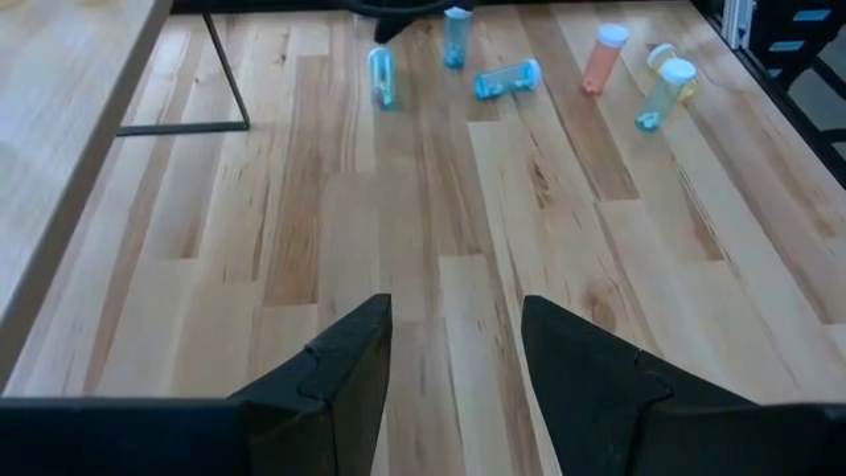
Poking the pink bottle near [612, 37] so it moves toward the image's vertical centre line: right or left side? right
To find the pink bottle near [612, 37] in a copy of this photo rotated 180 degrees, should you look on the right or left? left
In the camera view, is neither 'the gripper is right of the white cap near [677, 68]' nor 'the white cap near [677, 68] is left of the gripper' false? no
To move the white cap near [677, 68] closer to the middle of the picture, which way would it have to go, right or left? left
